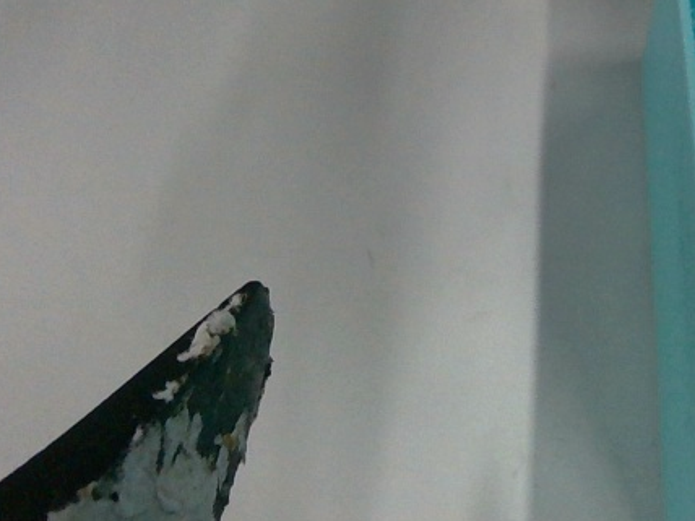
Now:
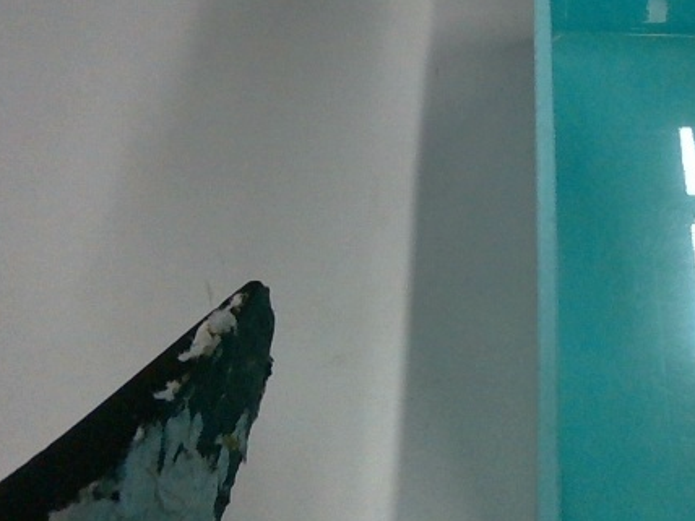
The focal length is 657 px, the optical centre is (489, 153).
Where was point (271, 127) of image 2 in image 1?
[418, 129]
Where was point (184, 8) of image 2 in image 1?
[338, 32]
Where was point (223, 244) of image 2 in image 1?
[383, 222]
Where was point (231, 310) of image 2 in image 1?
on the gripper
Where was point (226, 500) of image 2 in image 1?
on the gripper
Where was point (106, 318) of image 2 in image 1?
[288, 279]
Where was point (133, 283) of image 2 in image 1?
[310, 251]
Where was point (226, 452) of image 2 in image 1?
on the gripper
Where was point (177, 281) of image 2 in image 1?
[347, 251]
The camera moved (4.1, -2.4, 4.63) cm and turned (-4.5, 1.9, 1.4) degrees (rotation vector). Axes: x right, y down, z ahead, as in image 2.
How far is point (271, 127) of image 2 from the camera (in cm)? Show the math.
In image 1: (418, 129)
Lens distortion: small
With the camera's turn undone = (418, 129) rotated by (4.5, -1.9, -1.4) degrees = (394, 79)
Shift in x = 394 - 271 = 123 px
Pixels from centre = 394 - 489 = -95 px
Depth = (focal length * move right - pixels from centre * move ahead) / shift = (657 * 4.1 - (-95) * 4.63) / 123 = (2693.7 - (-439.85)) / 123 = 3133.55 / 123 = 25.5 cm
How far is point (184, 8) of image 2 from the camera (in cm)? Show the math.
In image 1: (338, 32)
Lens distortion: small
With the camera's turn undone = (338, 32) rotated by (4.5, -1.9, -1.4) degrees = (308, -19)
Shift in x = 308 - 184 = 124 px
Pixels from centre = 308 - 489 = -181 px
Depth = (focal length * move right - pixels from centre * move ahead) / shift = (657 * 4.1 - (-181) * 4.63) / 124 = (2693.7 - (-838.03)) / 124 = 3531.73 / 124 = 28.5 cm
